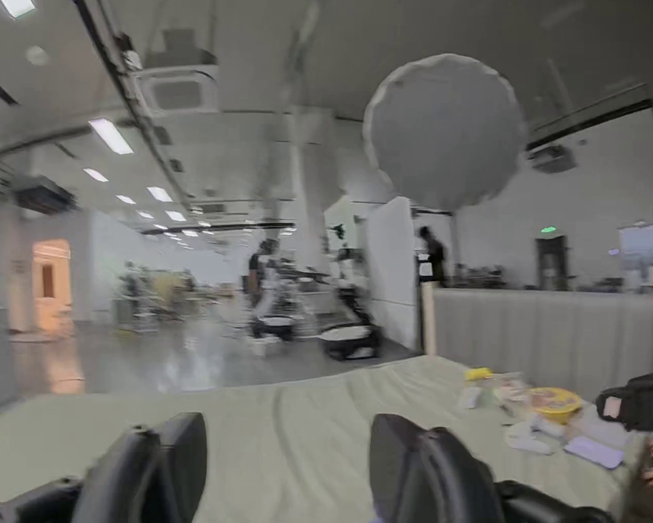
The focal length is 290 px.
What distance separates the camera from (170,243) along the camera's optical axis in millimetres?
6600

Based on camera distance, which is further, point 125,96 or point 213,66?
point 125,96

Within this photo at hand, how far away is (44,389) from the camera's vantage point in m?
1.782

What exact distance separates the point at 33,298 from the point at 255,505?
7.735 metres

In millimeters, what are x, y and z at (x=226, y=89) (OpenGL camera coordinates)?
(-2009, 3753, -5346)

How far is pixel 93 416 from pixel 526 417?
138.0cm

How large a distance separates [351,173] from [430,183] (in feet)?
19.762

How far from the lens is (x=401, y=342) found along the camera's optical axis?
338.4 cm

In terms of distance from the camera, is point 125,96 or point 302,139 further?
point 302,139

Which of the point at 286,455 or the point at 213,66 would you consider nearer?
the point at 286,455

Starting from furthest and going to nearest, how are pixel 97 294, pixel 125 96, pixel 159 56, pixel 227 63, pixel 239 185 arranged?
pixel 239 185 > pixel 97 294 > pixel 227 63 > pixel 125 96 > pixel 159 56

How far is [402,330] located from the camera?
3.342 metres

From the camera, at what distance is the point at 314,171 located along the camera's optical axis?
666.0 cm

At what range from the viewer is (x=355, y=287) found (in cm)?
324.4

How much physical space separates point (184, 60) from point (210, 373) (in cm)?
353.2

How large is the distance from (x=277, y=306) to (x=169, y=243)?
3.905 m

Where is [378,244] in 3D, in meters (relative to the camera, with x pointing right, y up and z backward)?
(0.711, 0.235, -3.962)

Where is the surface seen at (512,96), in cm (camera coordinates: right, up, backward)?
(90.5, 79.6, -109.1)

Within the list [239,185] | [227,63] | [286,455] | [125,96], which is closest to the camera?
[286,455]

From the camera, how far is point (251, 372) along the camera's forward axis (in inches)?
111.00

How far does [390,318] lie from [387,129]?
9.122 ft

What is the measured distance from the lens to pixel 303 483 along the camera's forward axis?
0.502 metres

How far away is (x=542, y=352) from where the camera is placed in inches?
32.65
